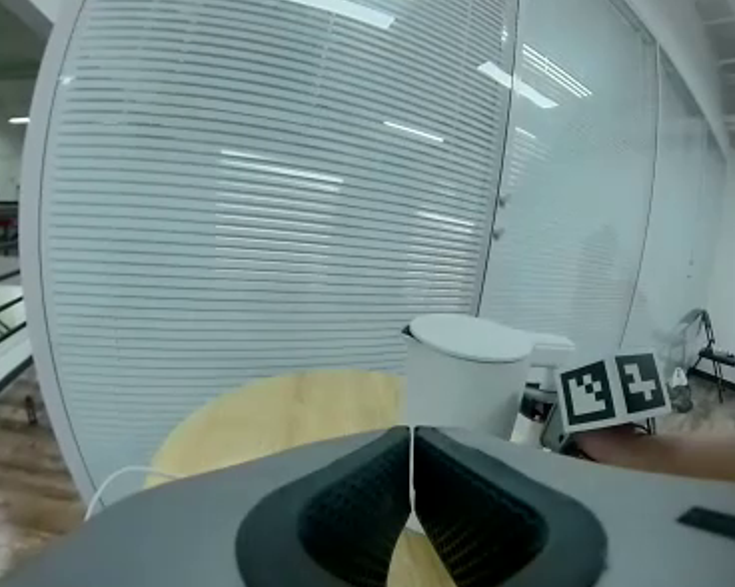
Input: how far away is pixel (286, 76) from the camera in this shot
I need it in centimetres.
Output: Close to 56.3 centimetres.
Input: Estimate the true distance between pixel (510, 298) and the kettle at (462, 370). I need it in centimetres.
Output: My estimate is 75.0 centimetres.
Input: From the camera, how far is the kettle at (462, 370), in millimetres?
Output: The camera is 247 millimetres from the kettle at (462, 370).
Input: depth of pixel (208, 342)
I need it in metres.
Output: 0.649 metres from the camera.
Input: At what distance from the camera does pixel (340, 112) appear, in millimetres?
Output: I'd estimate 617 millimetres.
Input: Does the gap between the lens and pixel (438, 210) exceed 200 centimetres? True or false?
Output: false
